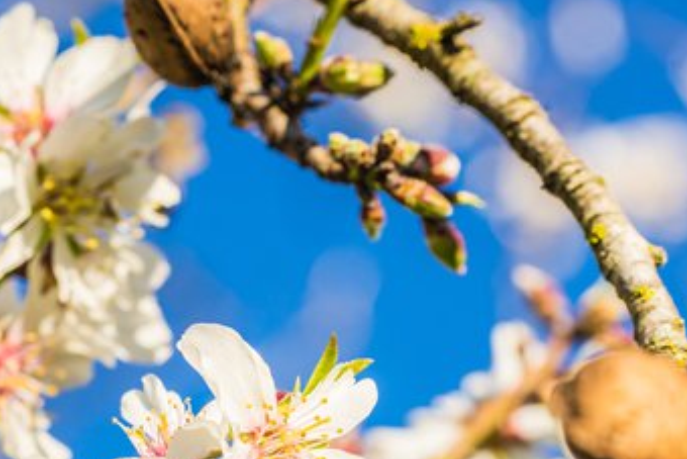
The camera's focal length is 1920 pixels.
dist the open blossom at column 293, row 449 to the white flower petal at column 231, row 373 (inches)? 0.6 in.
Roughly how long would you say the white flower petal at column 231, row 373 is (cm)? 1.8 cm.
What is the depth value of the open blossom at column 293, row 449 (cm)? 29.7 cm.
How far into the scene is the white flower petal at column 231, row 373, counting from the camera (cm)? 29.4 cm.
